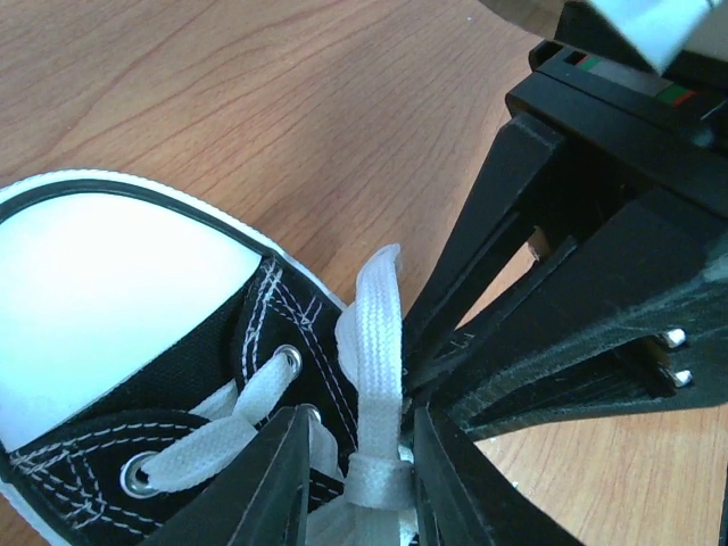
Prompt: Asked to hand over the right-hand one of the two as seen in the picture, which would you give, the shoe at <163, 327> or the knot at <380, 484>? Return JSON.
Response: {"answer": "the knot"}

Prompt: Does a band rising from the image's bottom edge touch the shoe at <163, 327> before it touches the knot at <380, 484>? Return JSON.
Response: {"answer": "no"}

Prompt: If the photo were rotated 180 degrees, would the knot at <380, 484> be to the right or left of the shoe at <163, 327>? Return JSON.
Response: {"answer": "left"}

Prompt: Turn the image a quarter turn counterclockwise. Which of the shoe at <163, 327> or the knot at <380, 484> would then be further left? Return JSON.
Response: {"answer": "the shoe"}

